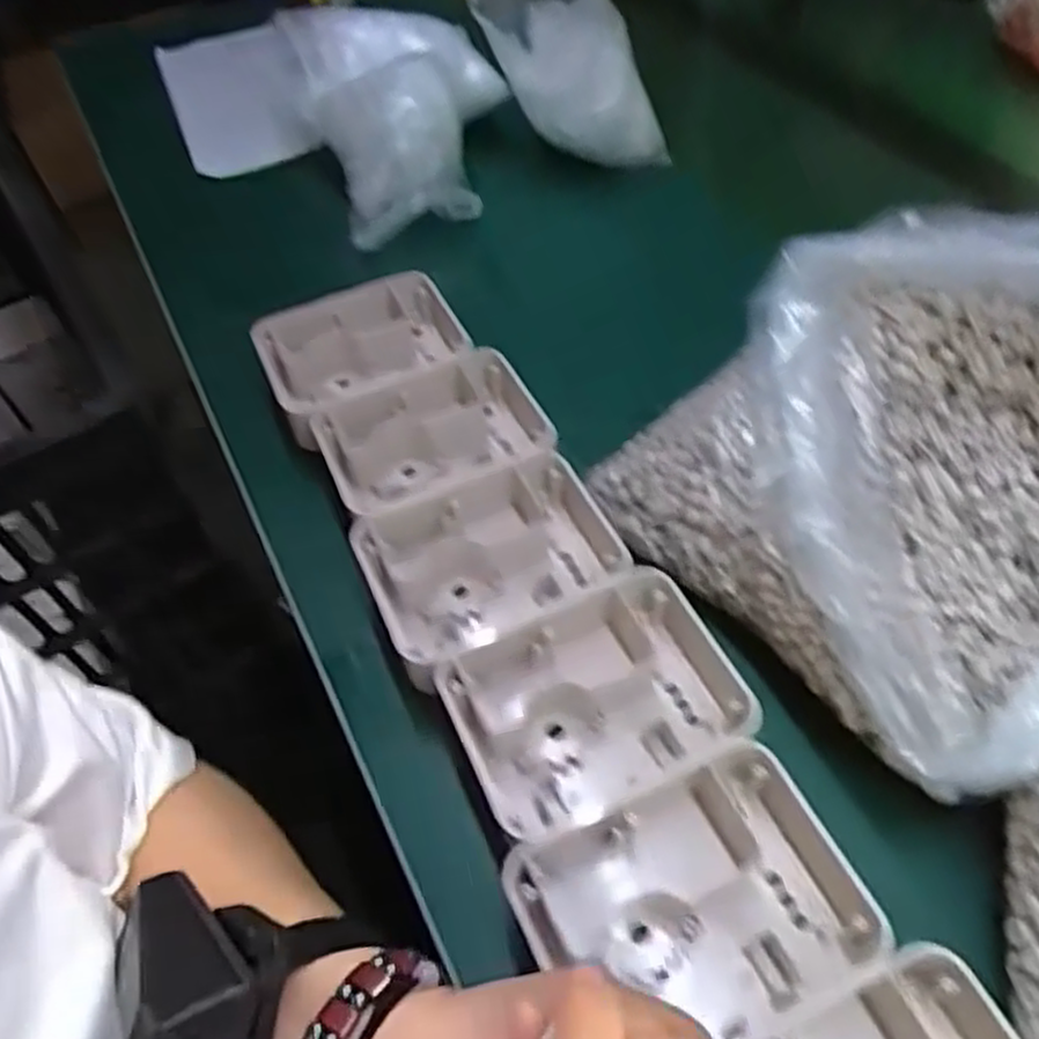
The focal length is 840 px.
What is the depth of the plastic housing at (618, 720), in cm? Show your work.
Opposite edges: (474, 770), (721, 647)
Real span: about 13.4 cm
Span in the image = sqrt((721 - 474)^2 + (770 - 647)^2) = 276 px
Depth = focal length * real span / span in the image = 840 * 13.4 / 276 = 40.8 cm
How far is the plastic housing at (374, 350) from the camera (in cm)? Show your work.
Opposite edges: (273, 394), (436, 286)
Real span: about 13.0 cm
Span in the image = sqrt((436 - 273)^2 + (394 - 286)^2) = 196 px
Depth = focal length * real span / span in the image = 840 * 13.0 / 196 = 55.7 cm
